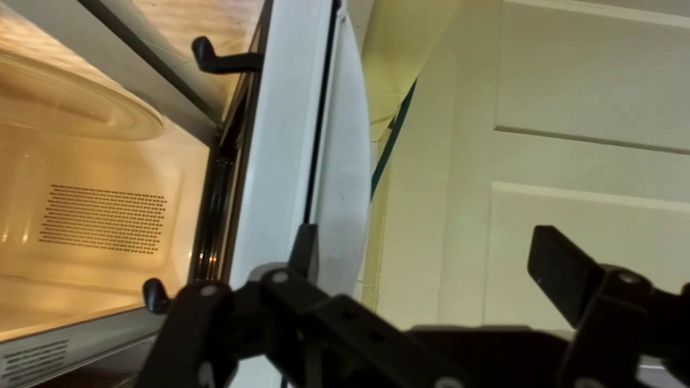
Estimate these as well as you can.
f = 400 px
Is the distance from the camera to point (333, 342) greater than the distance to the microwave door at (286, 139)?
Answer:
no
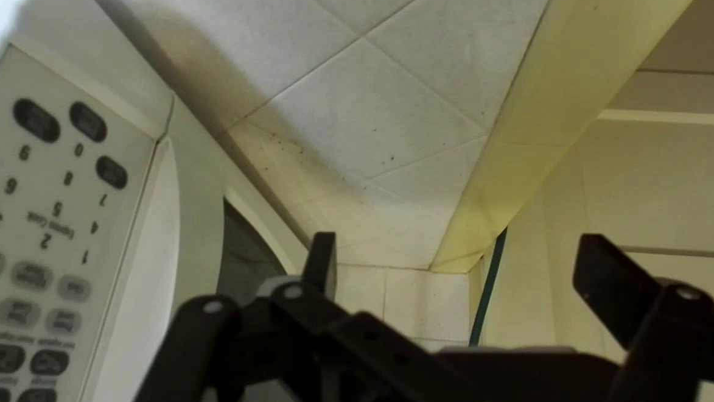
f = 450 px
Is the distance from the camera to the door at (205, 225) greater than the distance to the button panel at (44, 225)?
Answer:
yes
